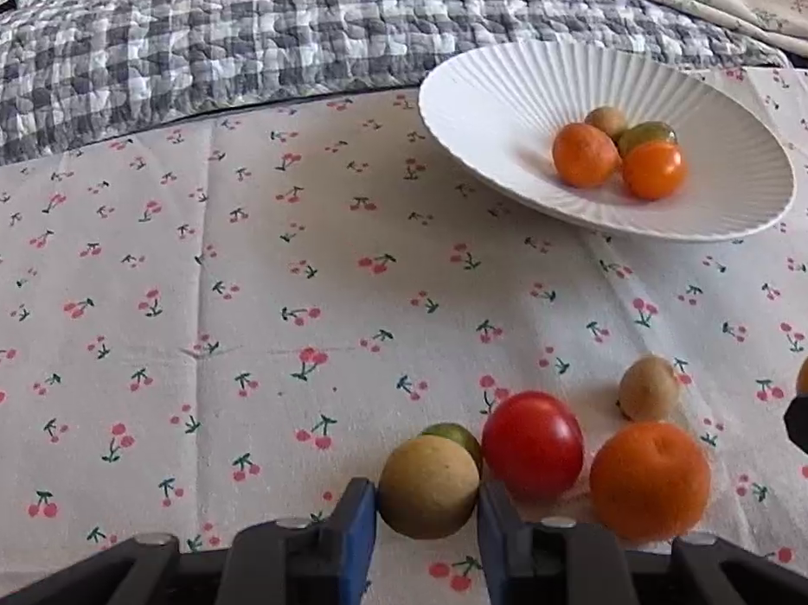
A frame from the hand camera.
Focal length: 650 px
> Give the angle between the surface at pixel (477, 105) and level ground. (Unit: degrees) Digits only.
28
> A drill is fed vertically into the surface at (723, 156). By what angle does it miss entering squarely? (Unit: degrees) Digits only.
25
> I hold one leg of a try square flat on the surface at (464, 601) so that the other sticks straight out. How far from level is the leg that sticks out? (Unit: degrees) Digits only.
90
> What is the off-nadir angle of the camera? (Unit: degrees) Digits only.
45
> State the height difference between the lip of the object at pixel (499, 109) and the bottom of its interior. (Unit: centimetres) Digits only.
3.5
